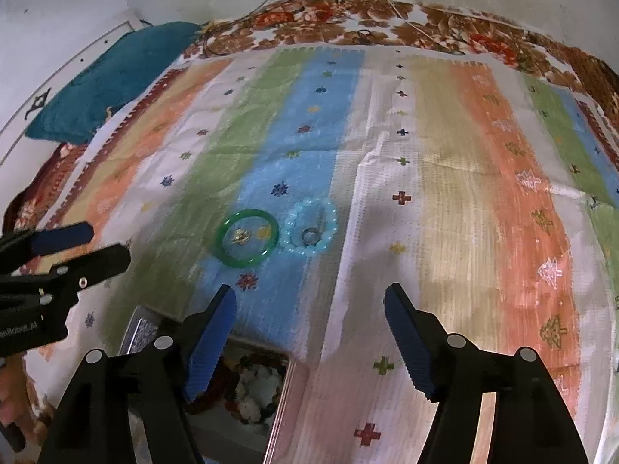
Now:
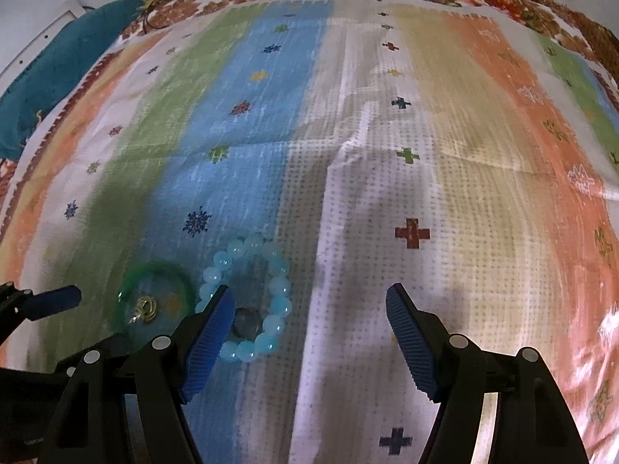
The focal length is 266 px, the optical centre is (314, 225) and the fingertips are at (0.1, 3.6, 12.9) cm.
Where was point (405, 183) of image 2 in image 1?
[400, 174]
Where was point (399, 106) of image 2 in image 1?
[401, 134]
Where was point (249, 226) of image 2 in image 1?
[313, 192]
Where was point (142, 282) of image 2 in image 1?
[238, 222]
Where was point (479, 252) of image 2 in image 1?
[439, 209]
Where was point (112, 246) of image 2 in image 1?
[211, 203]
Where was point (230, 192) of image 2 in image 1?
[302, 174]
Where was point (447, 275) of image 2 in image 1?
[420, 218]
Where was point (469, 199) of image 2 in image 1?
[436, 184]
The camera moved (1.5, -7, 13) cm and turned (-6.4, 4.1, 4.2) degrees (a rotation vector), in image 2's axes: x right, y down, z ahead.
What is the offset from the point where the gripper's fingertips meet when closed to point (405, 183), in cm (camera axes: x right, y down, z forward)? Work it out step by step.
Match in image 1: (400, 174)
Lens distortion: small
Without the rotation = (400, 174) rotated by (6.4, -4.1, -4.2) degrees = (377, 138)
Parallax in y = 138 - 183 = -45 px
Pixels from centre = 138 - 225 = -87 px
Depth = (focal length * move down - pixels from centre * move ahead) / parallax = (266 * (-7) - (-87) * 13) / (-45) = (-1862 - (-1131)) / (-45) = -731 / (-45) = 16.2 cm
Right of the camera: about 5.9 cm
Down from the camera: about -2.7 cm
Offset = (right, down, depth) - fingertips = (5.9, -2.7, 16.2) - (0.1, 3.6, 12.9) = (5.8, -6.3, 3.3) cm
Is that point where the fingertips would close? no
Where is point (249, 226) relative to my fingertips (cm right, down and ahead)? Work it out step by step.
Match in image 1: (313, 192)
Lens distortion: small
Without the rotation = (313, 192) rotated by (6.4, -4.1, -4.2) degrees = (290, 162)
Parallax in y = 162 - 226 = -64 px
Pixels from centre = 162 - 225 = -63 px
Depth = (focal length * move down - pixels from centre * move ahead) / parallax = (266 * (-7) - (-63) * 13) / (-64) = (-1862 - (-819)) / (-64) = -1043 / (-64) = 16.3 cm
Right of the camera = (x - centre x) * depth / focal length = (249 - 314) * 16.3 / 266 = -4.0 cm
Down from the camera = (y - centre y) * depth / focal length = (226 - 225) * 16.3 / 266 = 0.1 cm
Offset = (right, down, depth) - fingertips = (-4.0, 0.1, 16.3) - (0.1, 3.6, 12.9) = (-4.1, -3.5, 3.4) cm
Is that point where the fingertips would close? no
